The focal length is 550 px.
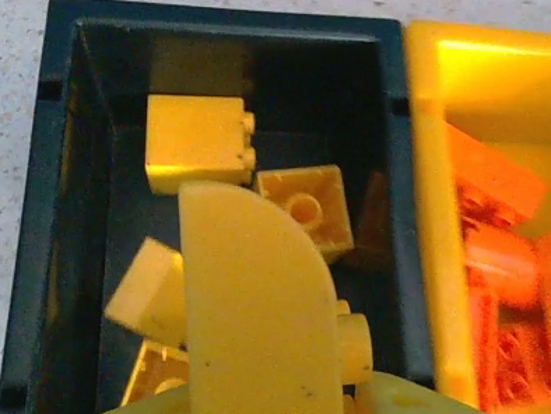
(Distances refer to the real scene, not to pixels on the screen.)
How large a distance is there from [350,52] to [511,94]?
76mm

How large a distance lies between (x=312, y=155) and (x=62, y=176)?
0.402 ft

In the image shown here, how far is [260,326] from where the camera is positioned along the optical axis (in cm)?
6.0

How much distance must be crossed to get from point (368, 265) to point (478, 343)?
5.8cm

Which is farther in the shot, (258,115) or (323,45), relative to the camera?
(258,115)

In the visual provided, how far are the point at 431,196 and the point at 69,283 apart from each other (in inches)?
4.68

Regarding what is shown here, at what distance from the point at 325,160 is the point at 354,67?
0.200ft

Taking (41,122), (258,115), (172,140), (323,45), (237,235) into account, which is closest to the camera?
(237,235)

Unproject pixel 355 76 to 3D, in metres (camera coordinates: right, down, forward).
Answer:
(0.030, -0.049, 0.206)

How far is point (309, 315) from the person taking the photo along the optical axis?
61mm

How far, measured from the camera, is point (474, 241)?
21.8 cm

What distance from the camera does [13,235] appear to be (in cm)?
22.9

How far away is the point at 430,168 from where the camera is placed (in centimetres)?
17.5

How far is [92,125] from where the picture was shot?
0.204 m

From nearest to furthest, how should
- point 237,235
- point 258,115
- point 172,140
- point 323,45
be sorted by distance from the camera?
point 237,235
point 323,45
point 172,140
point 258,115

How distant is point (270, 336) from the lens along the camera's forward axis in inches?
2.37

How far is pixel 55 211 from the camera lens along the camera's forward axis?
158 mm

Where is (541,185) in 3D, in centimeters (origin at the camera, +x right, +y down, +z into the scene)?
(11.3, -0.9, 22.8)

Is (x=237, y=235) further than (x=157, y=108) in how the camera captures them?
No

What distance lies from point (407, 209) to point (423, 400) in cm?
9.7

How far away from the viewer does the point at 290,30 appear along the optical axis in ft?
0.607

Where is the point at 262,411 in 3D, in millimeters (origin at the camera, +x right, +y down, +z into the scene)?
(-1, 23, 60)

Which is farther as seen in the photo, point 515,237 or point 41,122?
point 515,237
